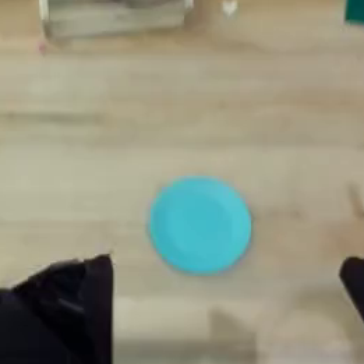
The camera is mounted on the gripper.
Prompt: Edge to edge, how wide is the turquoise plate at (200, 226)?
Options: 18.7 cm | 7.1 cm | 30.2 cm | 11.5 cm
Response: 11.5 cm

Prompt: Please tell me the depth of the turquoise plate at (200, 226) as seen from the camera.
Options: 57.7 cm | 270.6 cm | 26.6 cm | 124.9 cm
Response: 57.7 cm

